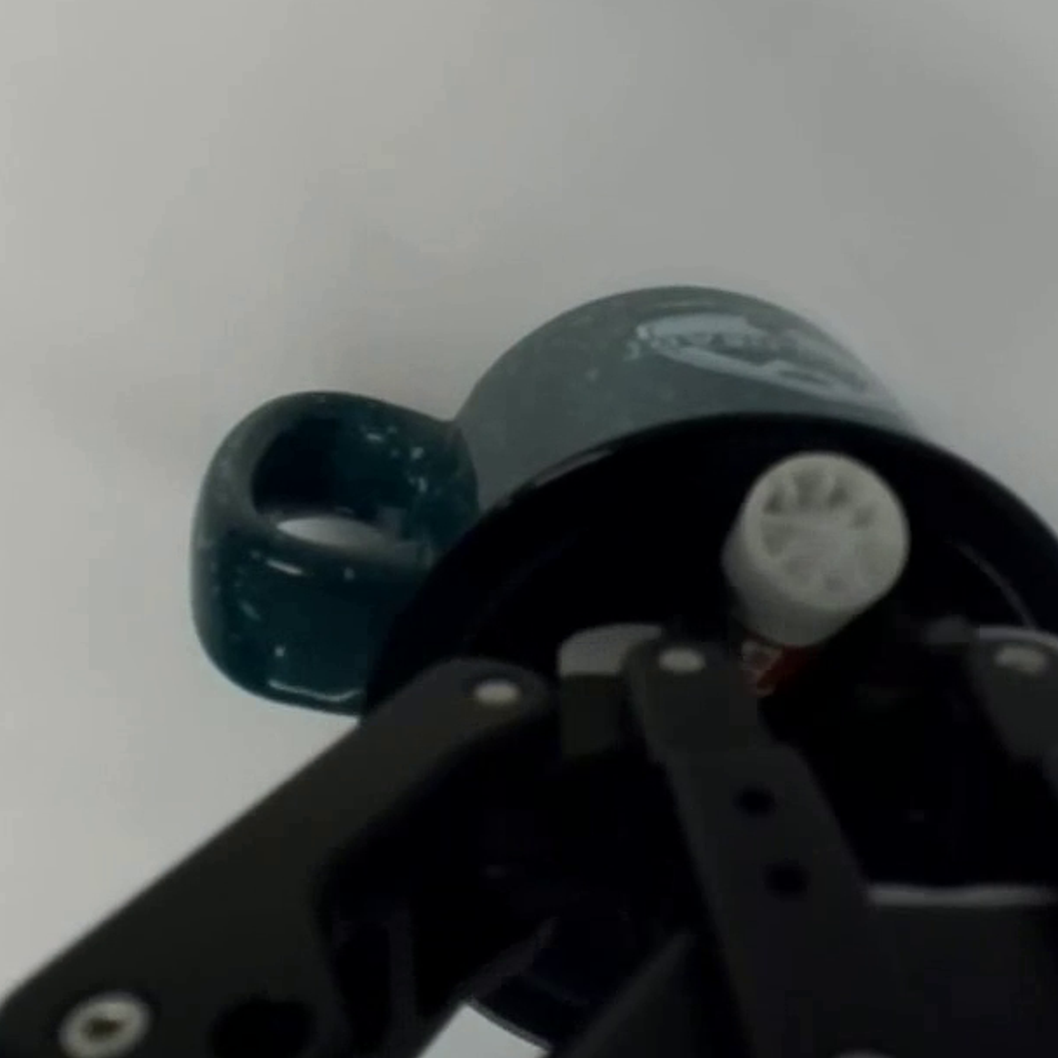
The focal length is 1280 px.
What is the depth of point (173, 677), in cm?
26.5
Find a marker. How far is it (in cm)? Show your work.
Pixel: (816, 540)
Endpoints: (734, 612), (883, 481)
Apparent span = sqrt((883 - 734)^2 + (612 - 481)^2) = 198 px
True span: about 2.3 cm
Distance from the camera = focal length * true span / apparent span = 1280 * 2.3 / 198 = 14.9 cm
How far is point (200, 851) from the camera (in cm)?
9.9
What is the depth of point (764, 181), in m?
0.23
